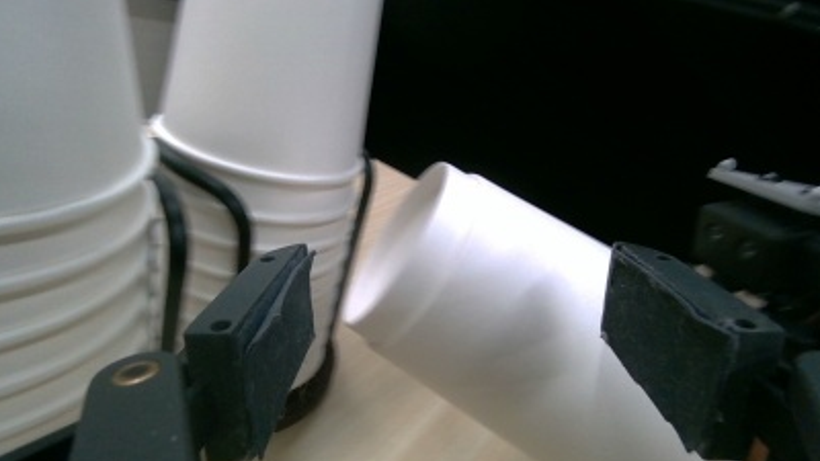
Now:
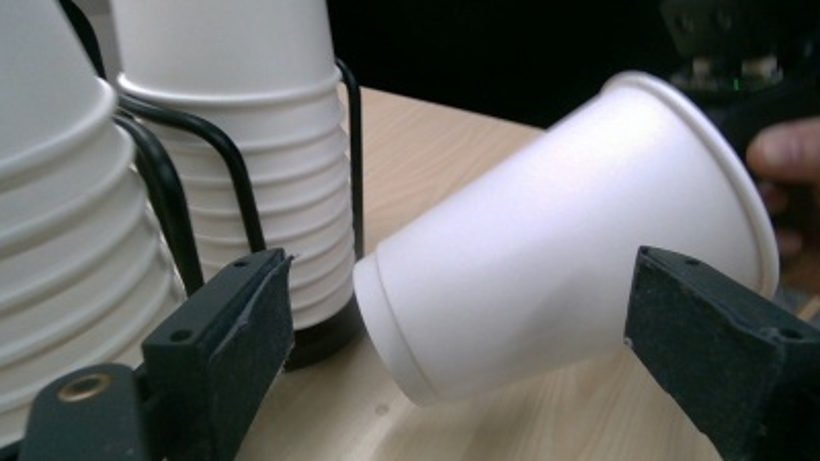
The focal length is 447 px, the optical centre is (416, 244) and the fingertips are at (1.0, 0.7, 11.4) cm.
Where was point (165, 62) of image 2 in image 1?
[205, 121]
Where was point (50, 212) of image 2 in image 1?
[57, 266]
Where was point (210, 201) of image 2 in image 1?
[211, 259]
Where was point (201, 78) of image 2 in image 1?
[236, 146]
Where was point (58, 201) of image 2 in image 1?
[68, 256]
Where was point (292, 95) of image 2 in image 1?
[312, 180]
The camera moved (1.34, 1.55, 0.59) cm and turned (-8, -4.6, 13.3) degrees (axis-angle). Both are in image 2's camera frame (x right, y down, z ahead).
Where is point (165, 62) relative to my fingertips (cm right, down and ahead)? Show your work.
Match in image 1: (205, 121)
Lens distortion: small
Without the rotation = (205, 121) rotated by (8, 4.6, -13.3) degrees = (210, 106)
Shift in x = 210 - 165 = 45 px
Pixels from centre = 210 - 416 = -206 px
Depth = (focal length * move right - pixels from centre * move ahead) / shift = (447 * 1.34 - (-206) * 0.59) / 45 = (598.98 - (-121.54)) / 45 = 720.52 / 45 = 16.0 cm
Right of the camera = (x - centre x) * depth / focal length = (165 - 416) * 16.0 / 447 = -9.0 cm
Down from the camera = (y - centre y) * depth / focal length = (62 - 244) * 16.0 / 447 = -6.5 cm
From the fingertips = (right, down, depth) - fingertips = (-9.0, -6.5, 16.0) - (1.0, 0.7, 11.4) = (-10.0, -7.2, 4.6) cm
Between the fingers? no
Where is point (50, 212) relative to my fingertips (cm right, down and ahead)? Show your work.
Match in image 1: (57, 266)
Lens distortion: small
Without the rotation = (57, 266) rotated by (8, 4.6, -13.3) degrees = (122, 277)
Shift in x = 122 - 50 = 72 px
Pixels from centre = 122 - 416 = -294 px
Depth = (focal length * move right - pixels from centre * move ahead) / shift = (447 * 1.34 - (-294) * 0.59) / 72 = (598.98 - (-173.46)) / 72 = 772.44 / 72 = 10.7 cm
Right of the camera = (x - centre x) * depth / focal length = (50 - 416) * 10.7 / 447 = -8.8 cm
Down from the camera = (y - centre y) * depth / focal length = (212 - 244) * 10.7 / 447 = -0.8 cm
From the fingertips = (right, down, depth) - fingertips = (-8.8, -0.8, 10.7) - (1.0, 0.7, 11.4) = (-9.8, -1.5, -0.7) cm
Between the fingers? no
